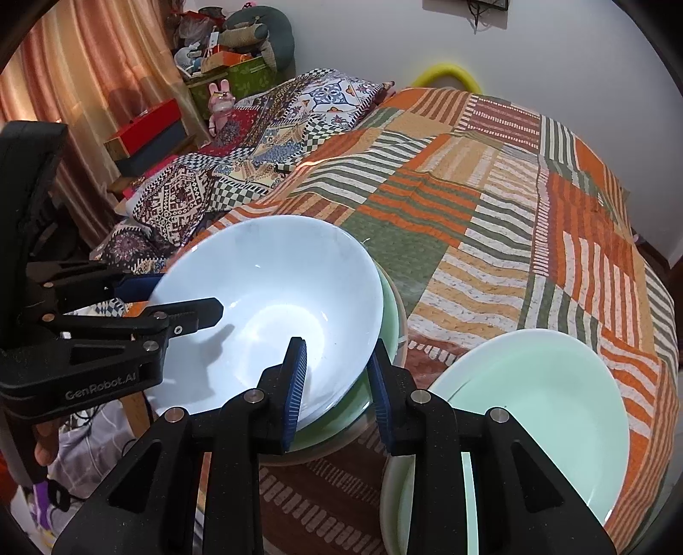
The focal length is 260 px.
| the point at (130, 369) distance from viewpoint | 7.3 cm. |
| measured distance the point at (191, 121) to the point at (130, 369) | 167.1 cm. |
| estimated depth of the point at (472, 362) | 13.8 cm. |
| the point at (191, 121) vs the point at (260, 161) nearer | The point at (260, 161). |
| 3D dist the point at (472, 362) to the point at (459, 150) | 35.8 cm. |
| depth of the point at (148, 103) | 92.7 cm. |
| range the point at (260, 161) to the point at (250, 261) | 44.5 cm. |
